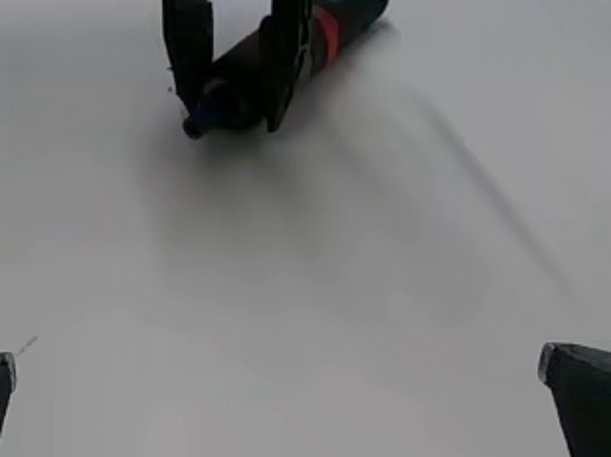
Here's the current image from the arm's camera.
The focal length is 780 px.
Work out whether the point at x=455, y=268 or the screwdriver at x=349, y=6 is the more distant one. the screwdriver at x=349, y=6
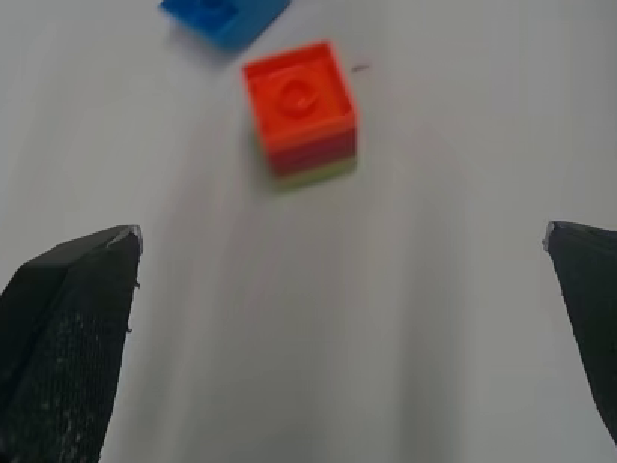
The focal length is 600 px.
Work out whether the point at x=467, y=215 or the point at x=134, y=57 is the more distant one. the point at x=134, y=57
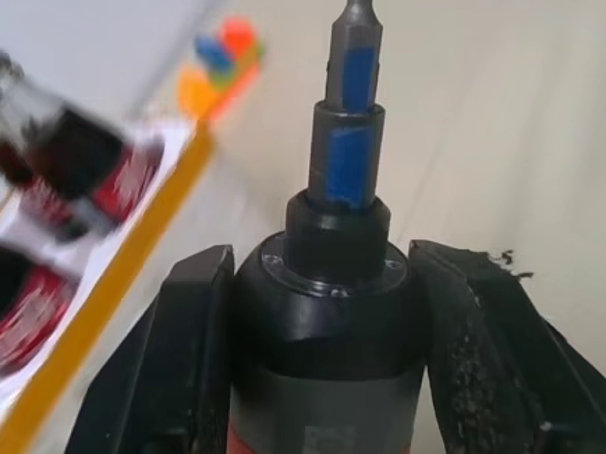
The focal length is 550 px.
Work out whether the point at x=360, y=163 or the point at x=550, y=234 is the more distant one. the point at x=550, y=234
